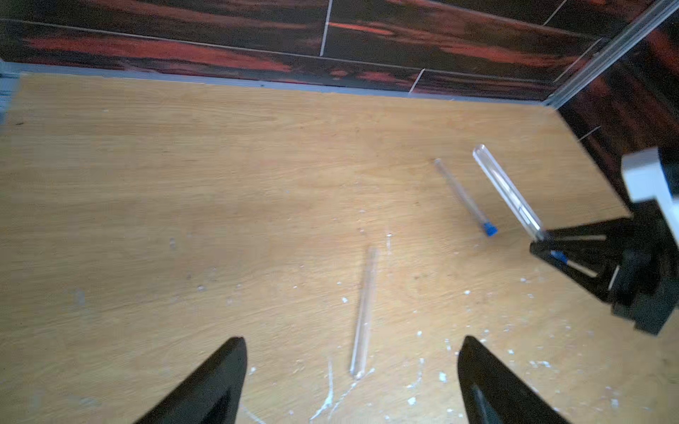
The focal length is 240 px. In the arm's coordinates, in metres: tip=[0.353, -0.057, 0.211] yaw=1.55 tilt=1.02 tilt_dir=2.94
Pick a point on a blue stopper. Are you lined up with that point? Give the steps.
Blue stopper: at (491, 230)
Spot straight below the gripper: (298, 357)
Offset right in the picture ~ 0.308 m
Offset up in the picture ~ 0.178 m
Picture right, in the arm's axes = (cos(yaw), sin(yaw)) = (cos(1.55), sin(1.55)) = (0.021, 1.000)
Picture up, in the arm's axes = (-sin(yaw), cos(yaw)) = (-1.000, 0.021)
Move = offset right * picture right + offset up * picture up = 0.308 * (0.021, 1.000) + 0.178 * (-1.000, 0.021) = (-0.172, 0.312) m
Target = tip + move = (0.353, -0.057) + (-0.172, 0.312) = (0.181, 0.255) m
Distance to move = sqrt((-0.172)**2 + 0.312**2) = 0.356 m
Lined up (within 0.02 m)? 0.356 >= 0.02, so no
